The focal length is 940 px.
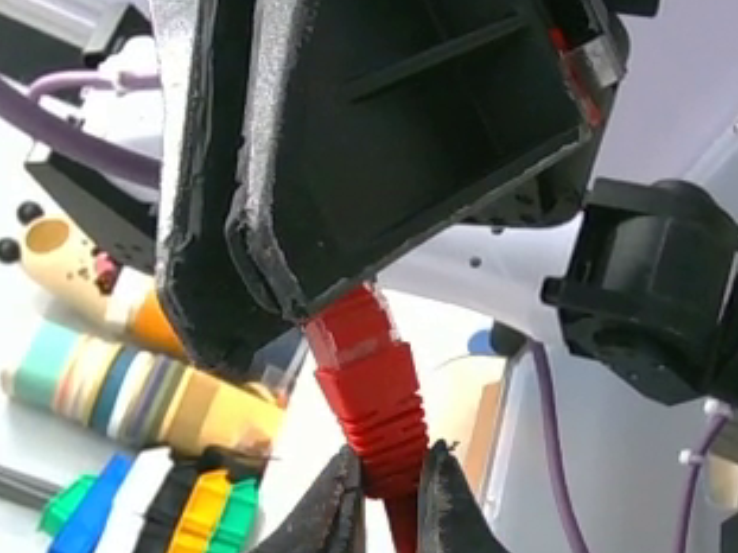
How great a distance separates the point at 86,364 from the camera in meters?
2.528

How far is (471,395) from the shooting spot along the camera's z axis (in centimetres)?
152.8

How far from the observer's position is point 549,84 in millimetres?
166

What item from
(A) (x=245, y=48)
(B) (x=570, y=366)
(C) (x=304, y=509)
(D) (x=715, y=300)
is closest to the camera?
(C) (x=304, y=509)

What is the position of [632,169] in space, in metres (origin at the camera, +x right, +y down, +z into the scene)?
(0.220, -0.088, 0.777)

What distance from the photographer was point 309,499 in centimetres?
12.0

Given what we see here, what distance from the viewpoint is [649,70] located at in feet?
2.298

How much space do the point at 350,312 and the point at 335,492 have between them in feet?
0.081

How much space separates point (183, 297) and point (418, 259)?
0.316m

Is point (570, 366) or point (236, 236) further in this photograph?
point (570, 366)

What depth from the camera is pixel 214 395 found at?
98.61 inches

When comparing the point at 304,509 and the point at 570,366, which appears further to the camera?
the point at 570,366

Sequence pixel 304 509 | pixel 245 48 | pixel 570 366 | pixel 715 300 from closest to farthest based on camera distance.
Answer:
pixel 304 509, pixel 245 48, pixel 715 300, pixel 570 366

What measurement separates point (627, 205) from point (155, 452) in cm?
208.5

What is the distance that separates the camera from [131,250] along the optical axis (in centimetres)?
50.0

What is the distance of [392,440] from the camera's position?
134mm

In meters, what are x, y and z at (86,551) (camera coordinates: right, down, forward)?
(-0.662, 0.648, 2.187)

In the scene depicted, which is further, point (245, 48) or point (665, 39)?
point (665, 39)

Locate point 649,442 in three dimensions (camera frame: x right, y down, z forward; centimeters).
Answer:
(19.2, 11.4, 62.3)

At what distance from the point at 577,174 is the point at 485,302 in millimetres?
135

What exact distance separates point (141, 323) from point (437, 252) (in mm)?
2297

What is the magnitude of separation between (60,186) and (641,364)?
279mm

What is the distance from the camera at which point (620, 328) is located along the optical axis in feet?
1.324
